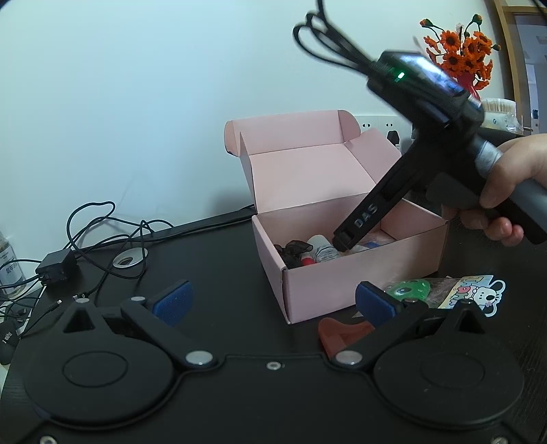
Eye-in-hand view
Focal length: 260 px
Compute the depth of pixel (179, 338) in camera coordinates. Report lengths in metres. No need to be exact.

0.06

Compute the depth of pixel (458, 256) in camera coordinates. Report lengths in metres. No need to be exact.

0.25

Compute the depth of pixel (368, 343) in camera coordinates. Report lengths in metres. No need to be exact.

0.06

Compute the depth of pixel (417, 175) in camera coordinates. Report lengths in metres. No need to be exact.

0.15

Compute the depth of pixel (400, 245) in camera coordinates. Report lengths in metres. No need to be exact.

0.20

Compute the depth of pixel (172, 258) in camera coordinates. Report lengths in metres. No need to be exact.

0.33

